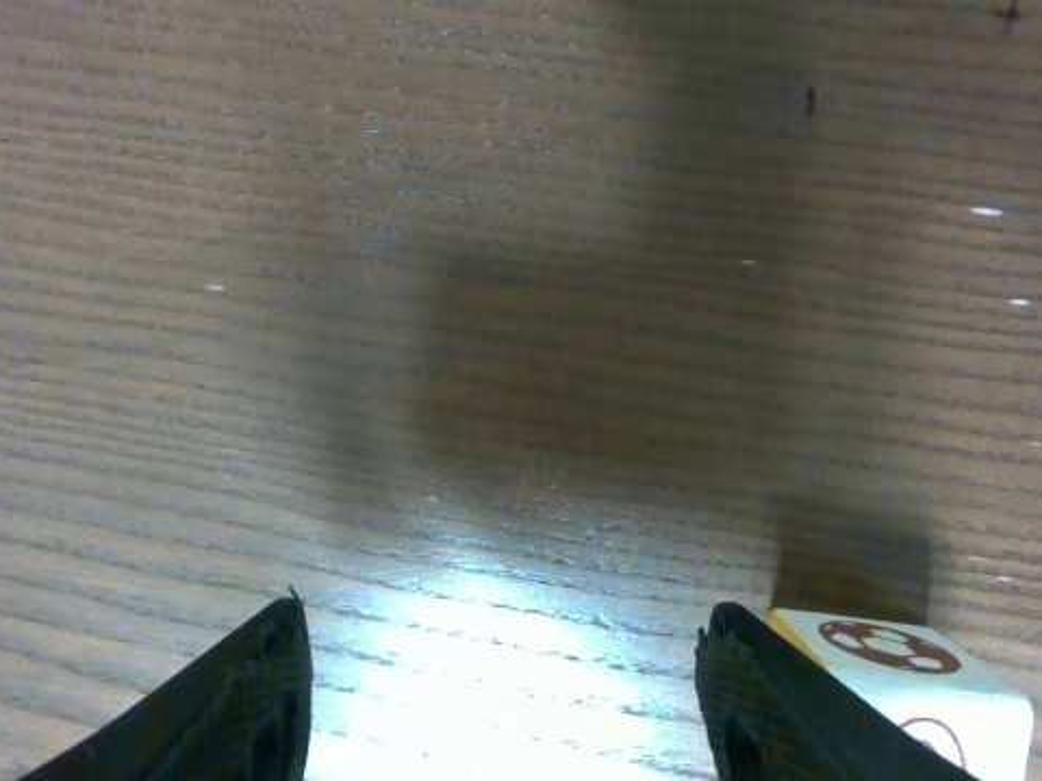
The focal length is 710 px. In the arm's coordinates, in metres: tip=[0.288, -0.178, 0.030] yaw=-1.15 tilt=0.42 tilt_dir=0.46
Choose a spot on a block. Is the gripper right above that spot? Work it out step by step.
Block: at (897, 662)
Going straight down, the gripper lands at: (503, 559)
Gap right in the picture ≈ 0.064 m
Gap up in the picture ≈ -0.010 m
Picture right, in the arm's axes = (cos(yaw), sin(yaw)) = (cos(-1.15), sin(-1.15)) = (0.408, -0.913)
Picture up, in the arm's axes = (-sin(yaw), cos(yaw)) = (0.913, 0.408)
Move = gap right × picture right + gap up × picture up = 0.064 × (0.408, -0.913) + (-0.010) × (0.913, 0.408) = (0.017, -0.063) m
New position = tip + move = (0.288, -0.178) + (0.017, -0.063) = (0.305, -0.241) m
Distance to move = √(0.017² + (-0.063)²) = 0.065 m
Lined up (within 0.02 m)? 0.065 ≥ 0.02, so no
